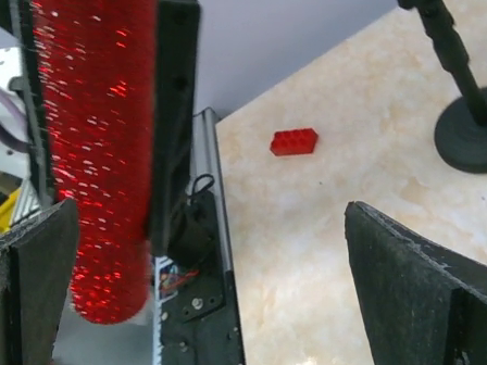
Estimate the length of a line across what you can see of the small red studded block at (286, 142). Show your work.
True span ≈ 6.6 cm
Endpoints: (270, 144), (316, 140)
Span in pixels = sqrt((316 - 270)^2 + (144 - 140)^2) = 46 px
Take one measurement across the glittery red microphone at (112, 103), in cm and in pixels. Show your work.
True span ≈ 3.7 cm
Endpoints: (45, 103), (153, 103)
Span in pixels = 153 - 45 = 108 px
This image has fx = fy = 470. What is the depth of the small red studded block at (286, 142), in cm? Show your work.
Distance from the camera = focal length * true span / span in pixels = 470 * 6.6 / 46 = 67.4 cm
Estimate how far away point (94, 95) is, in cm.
15.5
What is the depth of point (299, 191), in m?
0.621
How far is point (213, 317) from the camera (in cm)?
57.9
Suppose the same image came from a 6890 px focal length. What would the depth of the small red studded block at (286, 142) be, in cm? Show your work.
Distance from the camera = focal length * true span / span in pixels = 6890 * 6.6 / 46 = 988.6 cm
